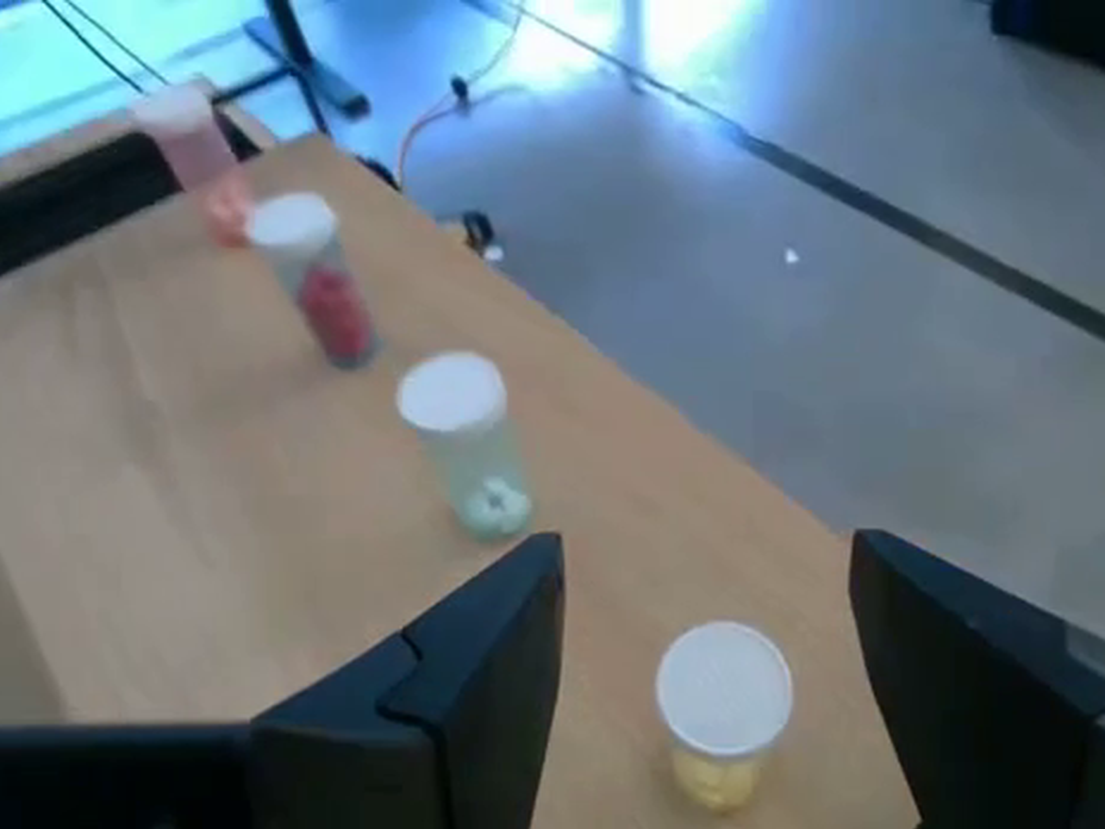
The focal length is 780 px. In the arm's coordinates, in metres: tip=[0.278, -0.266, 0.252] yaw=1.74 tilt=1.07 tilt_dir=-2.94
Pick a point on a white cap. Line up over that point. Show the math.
White cap: pixel (722, 670)
Where the gripper would land: (718, 693)
Offset right in the picture ≈ 0.001 m
Offset up in the picture ≈ 0.004 m
Picture right, in the arm's axes = (cos(yaw), sin(yaw)) = (cos(1.74), sin(1.74)) = (-0.168, 0.986)
Picture up, in the arm's axes = (-sin(yaw), cos(yaw)) = (-0.986, -0.168)
Move = offset right × picture right + offset up × picture up = 0.001 × (-0.168, 0.986) + 0.004 × (-0.986, -0.168) = (-0.004, 0.000) m
Goal = tip + move = (0.278, -0.266) + (-0.004, 0.000) = (0.274, -0.266) m
Distance to move = √((-0.004)² + 0.000²) = 0.004 m
Lined up to begin with (within 0.02 m)? 0.004 < 0.02, so yes
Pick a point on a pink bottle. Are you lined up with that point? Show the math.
Pink bottle: pixel (172, 115)
Where the gripper would land: (718, 693)
Offset right in the picture ≈ -0.194 m
Offset up in the picture ≈ 0.219 m
Picture right, in the arm's axes = (cos(yaw), sin(yaw)) = (cos(1.74), sin(1.74)) = (-0.168, 0.986)
Picture up, in the arm's axes = (-sin(yaw), cos(yaw)) = (-0.986, -0.168)
Move = offset right × picture right + offset up × picture up = -0.194 × (-0.168, 0.986) + 0.219 × (-0.986, -0.168) = (-0.183, -0.228) m
Goal = tip + move = (0.278, -0.266) + (-0.183, -0.228) = (0.095, -0.494) m
Distance to move = √((-0.183)² + (-0.228)²) = 0.292 m
Lined up (within 0.02 m)? 0.292 ≥ 0.02, so no
